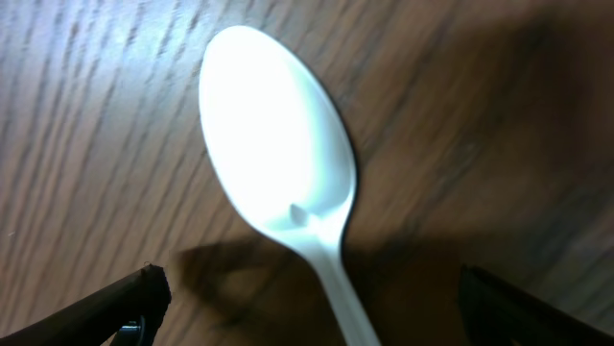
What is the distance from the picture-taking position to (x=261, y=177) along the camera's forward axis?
8.8 centimetres

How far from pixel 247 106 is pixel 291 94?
12 millimetres

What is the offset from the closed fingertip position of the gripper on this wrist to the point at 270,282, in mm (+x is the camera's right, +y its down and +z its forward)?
(-12, 2, 6)

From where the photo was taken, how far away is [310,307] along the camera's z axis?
0.10 m

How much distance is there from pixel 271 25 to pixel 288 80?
14mm

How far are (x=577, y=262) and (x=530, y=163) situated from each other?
3.7 cm

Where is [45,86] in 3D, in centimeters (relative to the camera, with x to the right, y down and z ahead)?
(-7.3, -2.4, 8.6)

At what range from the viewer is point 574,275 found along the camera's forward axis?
0.313ft

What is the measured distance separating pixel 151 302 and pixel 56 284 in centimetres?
4.7

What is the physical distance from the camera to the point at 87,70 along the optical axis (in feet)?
0.28

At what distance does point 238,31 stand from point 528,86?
0.245ft

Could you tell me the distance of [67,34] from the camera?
8.1cm

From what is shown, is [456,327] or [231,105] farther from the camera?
[456,327]

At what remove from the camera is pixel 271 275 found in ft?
0.33

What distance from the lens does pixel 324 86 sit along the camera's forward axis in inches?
3.23

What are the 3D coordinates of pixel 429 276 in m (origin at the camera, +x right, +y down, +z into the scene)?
(0.038, 0.032, 0.098)

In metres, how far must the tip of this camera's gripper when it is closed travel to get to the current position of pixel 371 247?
0.02

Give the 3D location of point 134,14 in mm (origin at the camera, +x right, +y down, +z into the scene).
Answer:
(-45, -40, 79)

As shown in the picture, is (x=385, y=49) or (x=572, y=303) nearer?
(x=385, y=49)

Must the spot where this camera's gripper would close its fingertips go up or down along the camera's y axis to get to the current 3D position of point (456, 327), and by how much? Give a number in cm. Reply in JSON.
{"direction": "down", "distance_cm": 1.8}

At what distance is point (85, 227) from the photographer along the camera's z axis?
9.9 cm

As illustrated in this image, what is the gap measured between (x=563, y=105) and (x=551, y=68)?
0.034 ft

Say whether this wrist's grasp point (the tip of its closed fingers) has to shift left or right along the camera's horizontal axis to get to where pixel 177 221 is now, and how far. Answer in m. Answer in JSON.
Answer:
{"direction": "left", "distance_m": 0.040}

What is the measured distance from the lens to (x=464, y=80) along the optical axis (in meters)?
0.08

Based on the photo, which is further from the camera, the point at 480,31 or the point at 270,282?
the point at 270,282
